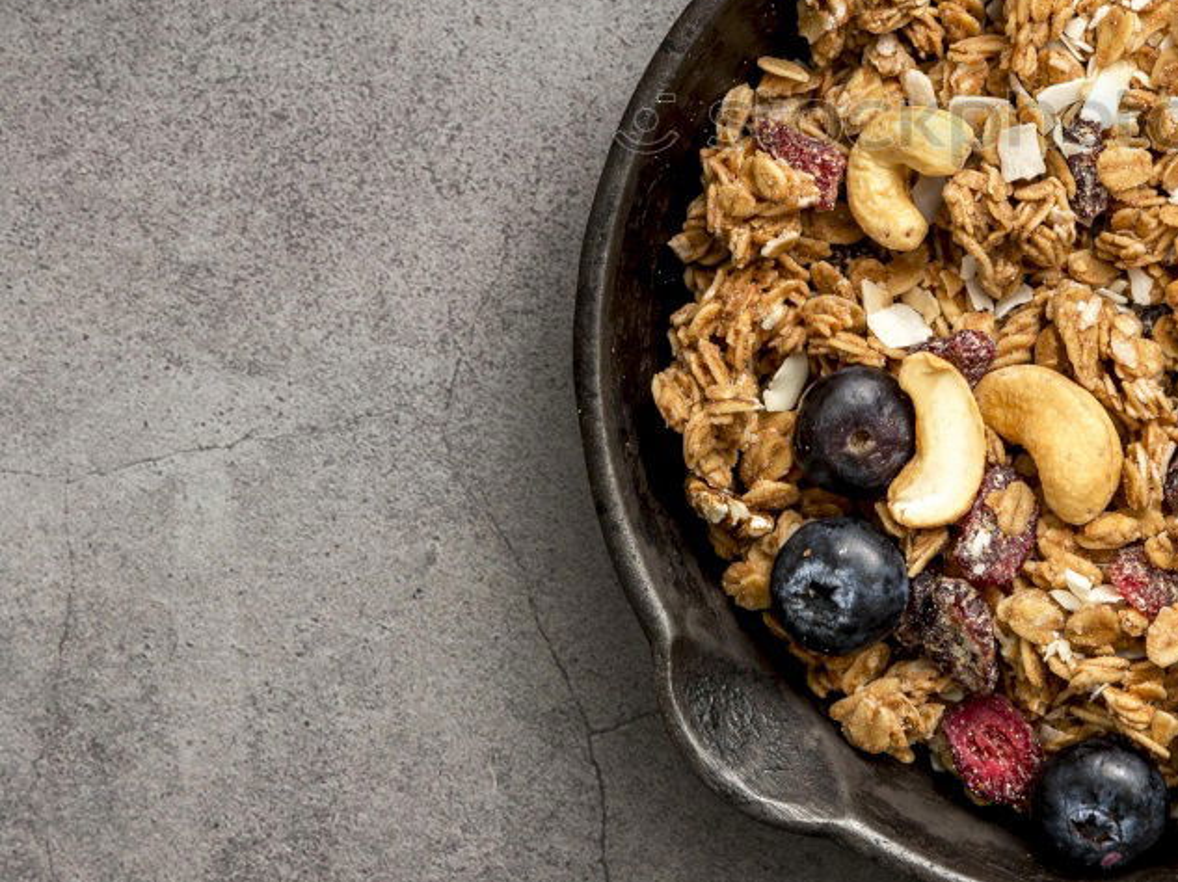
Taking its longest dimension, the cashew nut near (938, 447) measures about 2cm.
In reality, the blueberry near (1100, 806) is 2cm wide.
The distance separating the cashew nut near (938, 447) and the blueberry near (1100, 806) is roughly 5cm.
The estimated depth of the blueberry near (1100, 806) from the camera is 37cm.
